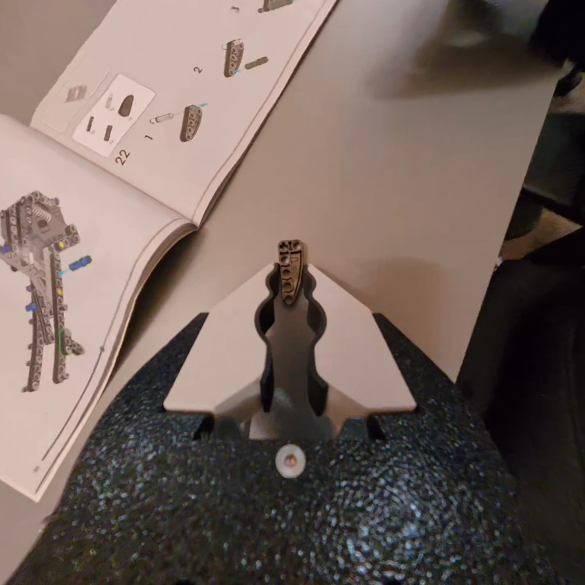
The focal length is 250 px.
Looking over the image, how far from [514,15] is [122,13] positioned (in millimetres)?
266

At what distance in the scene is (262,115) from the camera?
0.526 feet

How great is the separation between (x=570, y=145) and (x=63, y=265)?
37.4cm

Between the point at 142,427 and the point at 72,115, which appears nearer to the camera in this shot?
the point at 142,427

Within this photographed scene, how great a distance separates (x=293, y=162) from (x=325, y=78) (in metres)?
0.06

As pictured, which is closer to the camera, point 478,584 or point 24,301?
point 478,584

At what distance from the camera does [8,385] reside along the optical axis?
0.15 m

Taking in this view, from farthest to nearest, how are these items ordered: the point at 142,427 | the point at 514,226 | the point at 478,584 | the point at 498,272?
1. the point at 514,226
2. the point at 498,272
3. the point at 142,427
4. the point at 478,584

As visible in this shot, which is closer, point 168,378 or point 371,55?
point 168,378

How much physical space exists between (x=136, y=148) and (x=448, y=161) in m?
0.20

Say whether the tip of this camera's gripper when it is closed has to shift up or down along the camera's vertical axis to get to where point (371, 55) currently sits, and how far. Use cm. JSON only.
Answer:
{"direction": "up", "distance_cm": 14.6}

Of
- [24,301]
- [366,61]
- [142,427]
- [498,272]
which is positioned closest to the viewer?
[142,427]

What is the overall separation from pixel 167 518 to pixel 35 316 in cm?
16.7

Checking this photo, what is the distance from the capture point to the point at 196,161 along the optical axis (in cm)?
15.5

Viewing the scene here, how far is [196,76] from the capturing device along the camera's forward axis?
16.2 cm

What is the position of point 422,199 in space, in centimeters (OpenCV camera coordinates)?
(8.4, -6.0, 15.9)

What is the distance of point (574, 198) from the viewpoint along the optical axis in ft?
0.64

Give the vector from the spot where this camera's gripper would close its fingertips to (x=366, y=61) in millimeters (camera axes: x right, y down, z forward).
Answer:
(50, -141, 13)

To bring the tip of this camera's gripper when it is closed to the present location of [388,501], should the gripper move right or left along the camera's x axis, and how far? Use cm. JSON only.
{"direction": "right", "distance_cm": 1.7}

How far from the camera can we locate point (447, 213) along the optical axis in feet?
0.52

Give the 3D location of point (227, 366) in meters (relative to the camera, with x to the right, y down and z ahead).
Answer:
(-0.020, 0.023, 0.074)

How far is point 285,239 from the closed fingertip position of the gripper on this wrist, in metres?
0.02

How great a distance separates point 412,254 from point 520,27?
176 mm

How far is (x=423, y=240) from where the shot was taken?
15.6 centimetres

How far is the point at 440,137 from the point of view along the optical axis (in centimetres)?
16.2

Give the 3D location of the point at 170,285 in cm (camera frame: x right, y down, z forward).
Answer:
(-7.6, -0.5, 15.4)

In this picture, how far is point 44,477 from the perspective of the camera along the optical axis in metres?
0.14
